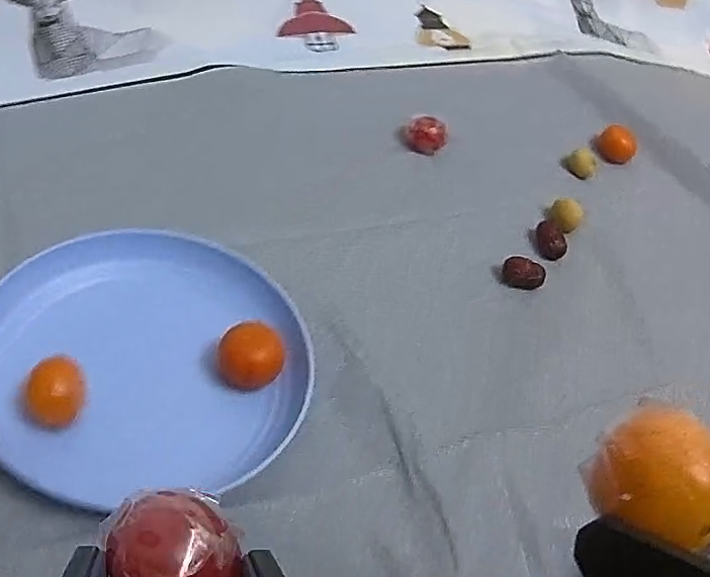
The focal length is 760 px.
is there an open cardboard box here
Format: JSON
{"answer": false}

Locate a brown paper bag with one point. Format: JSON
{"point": null}

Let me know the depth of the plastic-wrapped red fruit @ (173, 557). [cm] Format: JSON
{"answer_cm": 13.2}

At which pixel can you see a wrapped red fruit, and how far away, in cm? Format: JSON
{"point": [426, 135], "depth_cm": 60.5}

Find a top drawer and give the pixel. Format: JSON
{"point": null}

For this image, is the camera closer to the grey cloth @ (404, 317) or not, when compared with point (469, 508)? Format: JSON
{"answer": false}

